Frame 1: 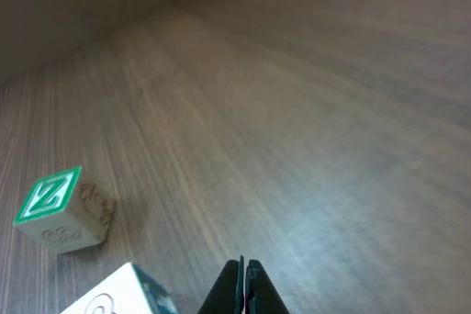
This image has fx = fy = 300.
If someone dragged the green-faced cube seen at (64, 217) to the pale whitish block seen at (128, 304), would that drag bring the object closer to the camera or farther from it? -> Closer
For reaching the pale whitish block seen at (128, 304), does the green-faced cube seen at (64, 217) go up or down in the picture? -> Down
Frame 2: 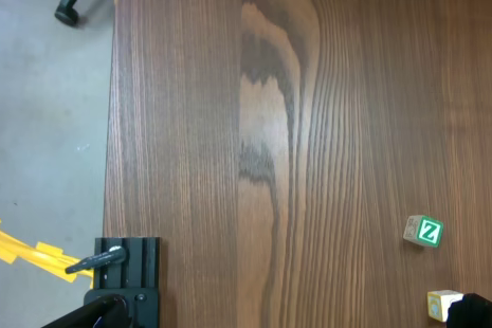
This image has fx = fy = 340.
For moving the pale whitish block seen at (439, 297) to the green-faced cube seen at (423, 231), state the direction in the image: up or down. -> Up
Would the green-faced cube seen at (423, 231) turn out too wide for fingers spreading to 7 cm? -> No
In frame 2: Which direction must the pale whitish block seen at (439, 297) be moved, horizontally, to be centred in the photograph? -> Left
